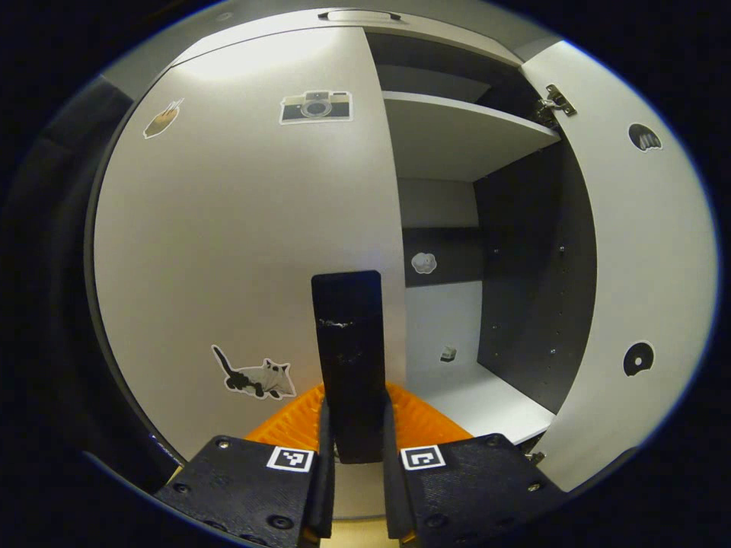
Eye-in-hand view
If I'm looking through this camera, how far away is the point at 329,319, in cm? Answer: 10.4
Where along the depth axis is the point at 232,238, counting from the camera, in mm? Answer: 127
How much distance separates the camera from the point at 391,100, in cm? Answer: 15.3
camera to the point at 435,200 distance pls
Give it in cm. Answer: 41.3
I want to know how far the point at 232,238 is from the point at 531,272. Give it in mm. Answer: 361
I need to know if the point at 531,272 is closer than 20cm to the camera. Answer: No
